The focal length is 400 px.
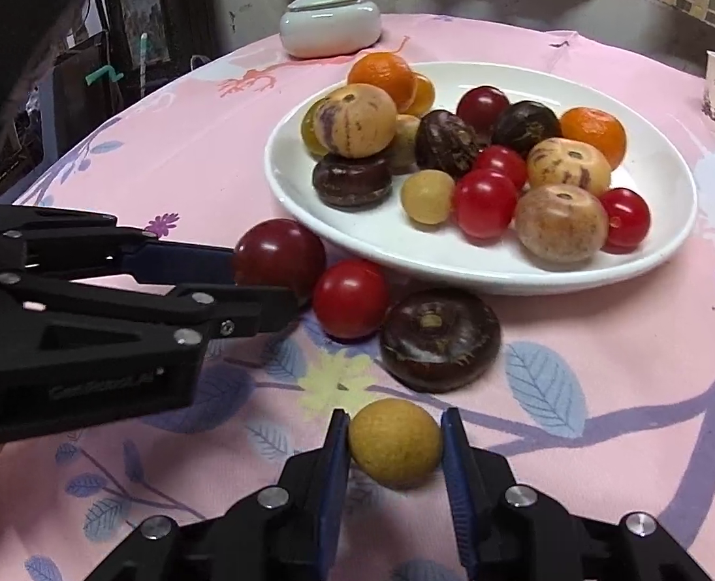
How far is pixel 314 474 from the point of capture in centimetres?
8.8

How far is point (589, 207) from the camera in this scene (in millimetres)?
143

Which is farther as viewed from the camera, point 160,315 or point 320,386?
point 320,386

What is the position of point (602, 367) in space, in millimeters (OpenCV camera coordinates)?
(97, 30, 136)

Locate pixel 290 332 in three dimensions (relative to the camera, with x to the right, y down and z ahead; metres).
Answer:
(-0.029, 0.018, 0.170)

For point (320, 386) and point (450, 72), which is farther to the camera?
point (450, 72)

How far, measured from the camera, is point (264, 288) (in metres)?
0.14

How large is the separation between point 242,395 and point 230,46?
1648 mm

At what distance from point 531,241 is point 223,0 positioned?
164.5 centimetres

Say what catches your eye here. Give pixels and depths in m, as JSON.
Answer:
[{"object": "white lidded ceramic jar", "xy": [330, 21], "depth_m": 0.426}, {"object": "white oval plate", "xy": [665, 247], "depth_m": 0.130}, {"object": "small yellow fruit", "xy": [396, 442], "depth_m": 0.106}, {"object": "dark red plum", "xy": [278, 254], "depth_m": 0.158}, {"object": "red tomato", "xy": [350, 299], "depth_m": 0.148}, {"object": "dark purple flat fruit", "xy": [440, 338], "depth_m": 0.135}]

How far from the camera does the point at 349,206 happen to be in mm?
211

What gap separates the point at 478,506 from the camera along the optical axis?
7.2cm

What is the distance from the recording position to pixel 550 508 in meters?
0.07

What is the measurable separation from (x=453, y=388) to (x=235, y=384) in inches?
3.41

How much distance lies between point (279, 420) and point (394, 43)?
0.49 meters

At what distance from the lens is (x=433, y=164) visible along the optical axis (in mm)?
198

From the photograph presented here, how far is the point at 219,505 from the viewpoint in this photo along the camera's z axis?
120 mm

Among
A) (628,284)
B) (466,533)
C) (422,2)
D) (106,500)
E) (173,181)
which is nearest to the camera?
(466,533)
